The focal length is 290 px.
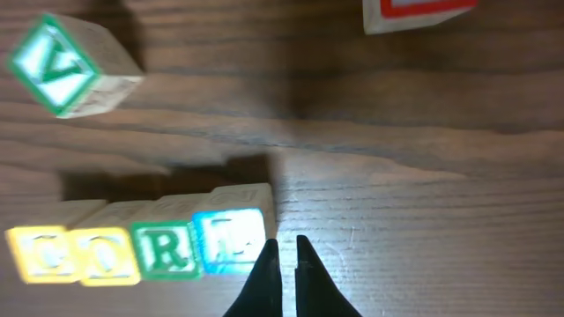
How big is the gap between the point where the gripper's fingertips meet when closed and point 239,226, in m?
0.030

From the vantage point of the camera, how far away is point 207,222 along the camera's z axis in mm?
120

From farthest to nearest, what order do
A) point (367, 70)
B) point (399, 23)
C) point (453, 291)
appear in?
point (453, 291) → point (367, 70) → point (399, 23)

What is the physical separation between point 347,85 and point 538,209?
0.108 m

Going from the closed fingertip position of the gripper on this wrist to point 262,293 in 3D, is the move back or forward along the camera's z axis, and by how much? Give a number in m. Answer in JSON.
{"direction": "back", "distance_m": 0.032}

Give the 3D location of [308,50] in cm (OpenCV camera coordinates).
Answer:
(1.3, -4.8, 12.8)

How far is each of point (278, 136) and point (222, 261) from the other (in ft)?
0.204

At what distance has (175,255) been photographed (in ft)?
0.413

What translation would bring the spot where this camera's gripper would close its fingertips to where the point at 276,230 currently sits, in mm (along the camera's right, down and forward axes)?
(-1, 4, 56)

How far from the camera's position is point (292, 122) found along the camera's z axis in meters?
0.136

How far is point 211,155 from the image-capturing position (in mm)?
145

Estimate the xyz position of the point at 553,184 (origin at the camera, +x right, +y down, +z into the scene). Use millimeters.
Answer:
(126, 13, 130)

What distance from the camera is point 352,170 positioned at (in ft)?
0.456

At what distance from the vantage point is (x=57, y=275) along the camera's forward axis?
0.136 meters

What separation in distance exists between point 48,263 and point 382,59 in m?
0.182

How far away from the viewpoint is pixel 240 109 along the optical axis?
13.8 cm

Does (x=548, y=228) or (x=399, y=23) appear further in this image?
(x=548, y=228)

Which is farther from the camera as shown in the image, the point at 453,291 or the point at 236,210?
the point at 453,291

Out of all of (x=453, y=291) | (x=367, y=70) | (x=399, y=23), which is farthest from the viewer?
(x=453, y=291)

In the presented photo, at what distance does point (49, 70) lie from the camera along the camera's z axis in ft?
0.364

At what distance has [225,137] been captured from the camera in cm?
14.2

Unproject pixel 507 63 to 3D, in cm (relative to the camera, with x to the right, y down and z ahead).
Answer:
(9.7, -4.0, 12.0)

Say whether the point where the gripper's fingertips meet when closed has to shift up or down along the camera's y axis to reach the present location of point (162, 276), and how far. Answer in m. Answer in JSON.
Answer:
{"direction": "down", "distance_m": 0.020}

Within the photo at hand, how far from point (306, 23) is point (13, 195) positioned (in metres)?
0.188

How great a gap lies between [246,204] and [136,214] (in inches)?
2.21

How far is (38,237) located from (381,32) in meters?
0.180

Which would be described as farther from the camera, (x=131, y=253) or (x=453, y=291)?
(x=453, y=291)
